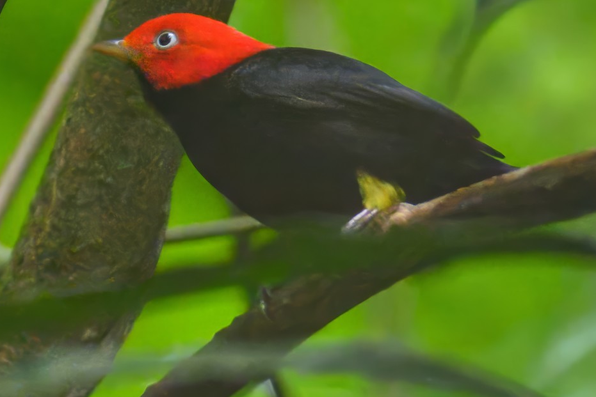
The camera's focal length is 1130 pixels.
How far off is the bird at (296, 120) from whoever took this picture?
25.4 centimeters
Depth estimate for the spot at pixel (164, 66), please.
27.8 centimeters
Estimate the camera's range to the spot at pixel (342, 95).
25.3 centimeters
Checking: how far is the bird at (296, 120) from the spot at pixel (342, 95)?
1.2 centimeters
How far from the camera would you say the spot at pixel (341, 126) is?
25.1 centimeters
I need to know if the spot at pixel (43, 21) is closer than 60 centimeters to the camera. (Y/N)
Y
